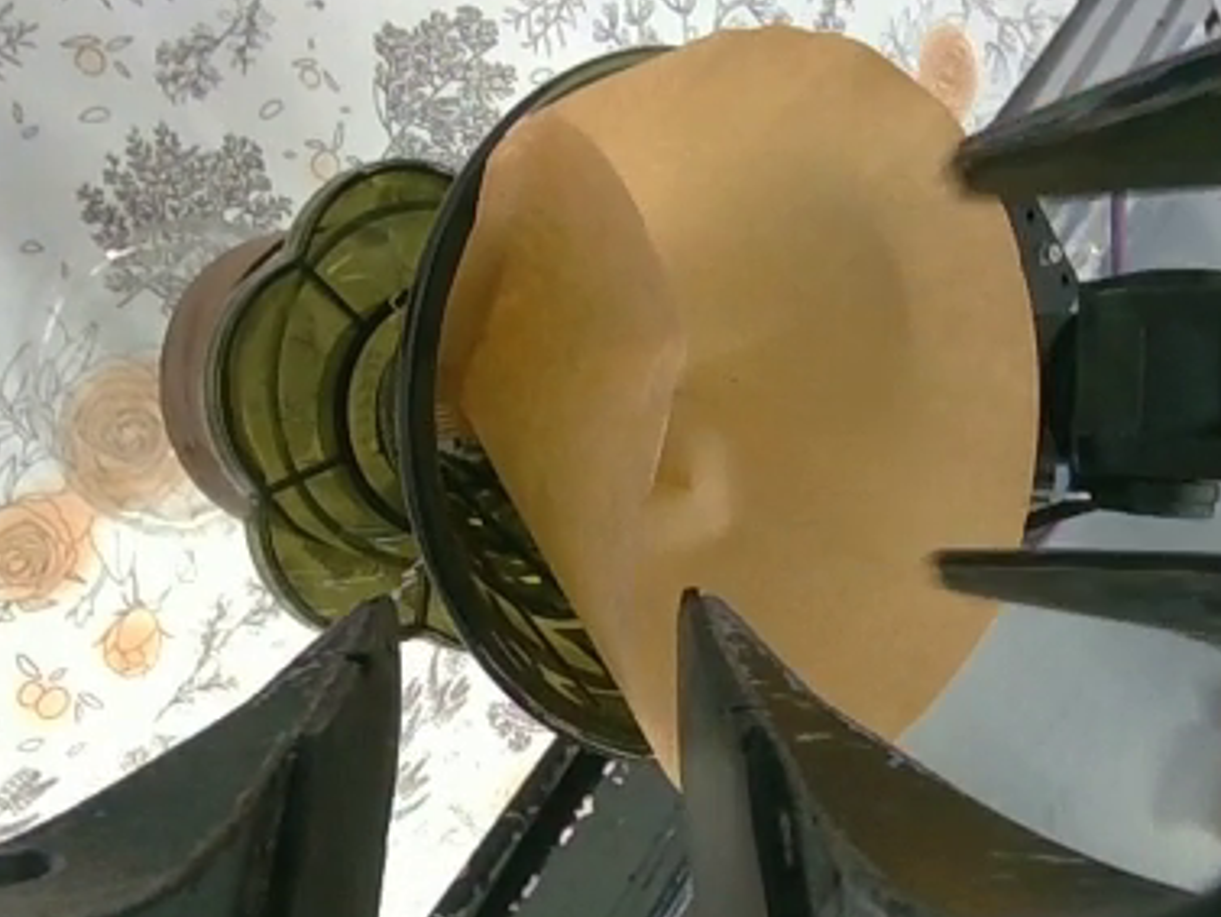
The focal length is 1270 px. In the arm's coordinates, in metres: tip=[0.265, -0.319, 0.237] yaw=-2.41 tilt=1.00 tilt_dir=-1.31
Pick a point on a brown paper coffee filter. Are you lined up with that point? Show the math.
Brown paper coffee filter: at (736, 361)
Spot straight below the gripper: (44, 527)
Gap right in the image: about 0.069 m
Gap up in the image: about 0.035 m
Image right, in the arm's axes = (cos(yaw), sin(yaw)) = (cos(-2.41), sin(-2.41)) = (-0.744, -0.668)
Image up, in the arm's axes = (-sin(yaw), cos(yaw)) = (0.668, -0.744)
Move = gap right * image right + gap up * image up = 0.069 * (-0.744, -0.668) + 0.035 * (0.668, -0.744) = (-0.028, -0.072) m
Target = tip + move = (0.265, -0.319) + (-0.028, -0.072) = (0.237, -0.391) m
Length of the move = sqrt((-0.028)^2 + (-0.072)^2) = 0.077 m
Lined up (within 0.02 m)? 0.077 >= 0.02, so no
